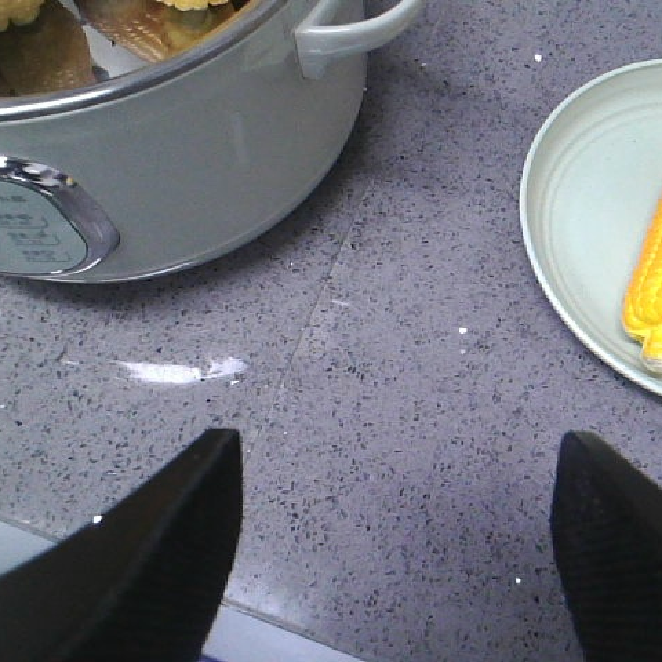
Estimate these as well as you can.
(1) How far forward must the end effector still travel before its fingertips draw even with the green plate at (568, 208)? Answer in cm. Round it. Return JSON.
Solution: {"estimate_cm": 25}
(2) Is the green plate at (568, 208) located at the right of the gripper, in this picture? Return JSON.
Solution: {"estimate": true}
